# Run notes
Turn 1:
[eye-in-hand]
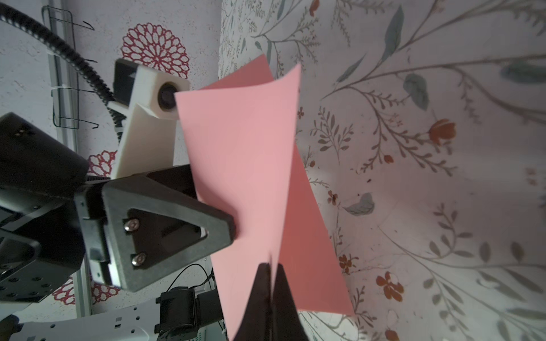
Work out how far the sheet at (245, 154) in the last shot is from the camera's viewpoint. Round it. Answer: Approximately 0.11 m.
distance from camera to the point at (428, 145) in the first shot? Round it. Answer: Approximately 0.11 m.
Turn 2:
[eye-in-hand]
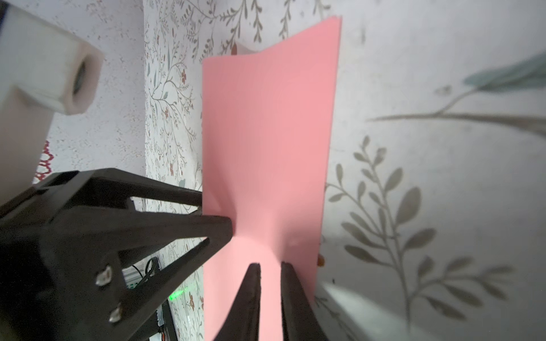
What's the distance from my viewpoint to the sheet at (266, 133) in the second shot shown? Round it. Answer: Approximately 0.10 m.
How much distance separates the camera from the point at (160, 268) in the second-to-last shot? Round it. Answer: Approximately 0.12 m.
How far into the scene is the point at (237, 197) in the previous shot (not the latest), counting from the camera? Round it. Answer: Approximately 0.11 m.
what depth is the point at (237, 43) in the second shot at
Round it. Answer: Approximately 0.12 m.
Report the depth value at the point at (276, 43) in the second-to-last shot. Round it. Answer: Approximately 0.26 m.
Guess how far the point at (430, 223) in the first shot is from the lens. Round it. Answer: Approximately 0.10 m.
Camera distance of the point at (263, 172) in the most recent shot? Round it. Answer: Approximately 0.10 m.
